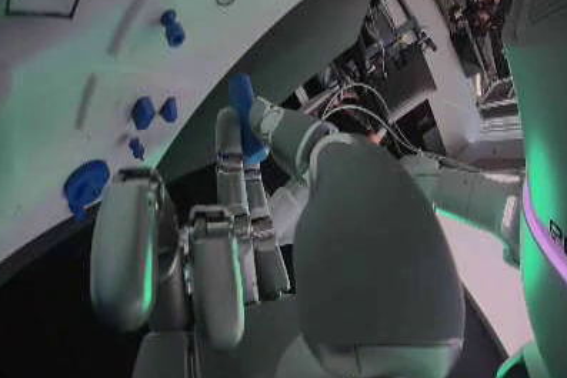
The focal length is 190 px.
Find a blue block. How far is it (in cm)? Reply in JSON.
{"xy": [143, 111], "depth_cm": 14.3}
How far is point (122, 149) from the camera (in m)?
0.176
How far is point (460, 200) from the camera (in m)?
0.312
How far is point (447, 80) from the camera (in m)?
2.129
